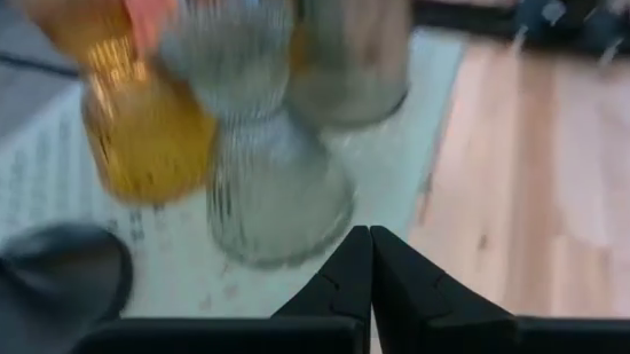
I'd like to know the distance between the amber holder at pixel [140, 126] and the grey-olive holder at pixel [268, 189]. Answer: They're about 73mm apart.
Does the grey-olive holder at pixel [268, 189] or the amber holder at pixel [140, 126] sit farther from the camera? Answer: The amber holder is more distant.
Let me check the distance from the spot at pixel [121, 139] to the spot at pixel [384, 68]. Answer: Roughly 126mm in a straight line.
